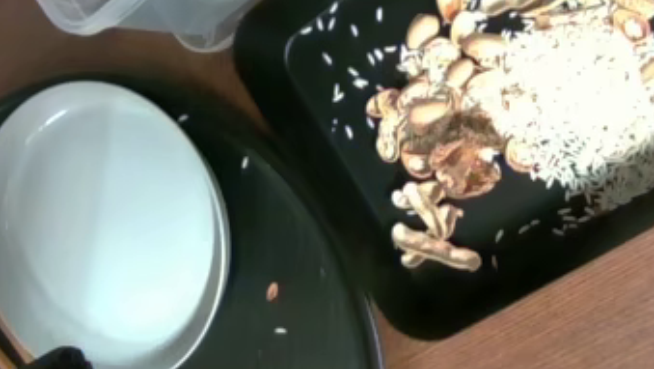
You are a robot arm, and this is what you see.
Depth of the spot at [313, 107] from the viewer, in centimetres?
34.8 centimetres.
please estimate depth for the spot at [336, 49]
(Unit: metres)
0.340 metres.
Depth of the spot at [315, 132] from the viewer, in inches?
13.6 inches.
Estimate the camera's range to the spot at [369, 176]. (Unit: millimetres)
339 millimetres.
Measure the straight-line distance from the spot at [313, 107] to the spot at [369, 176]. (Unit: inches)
2.0 inches.
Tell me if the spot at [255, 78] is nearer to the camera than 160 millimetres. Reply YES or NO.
NO.
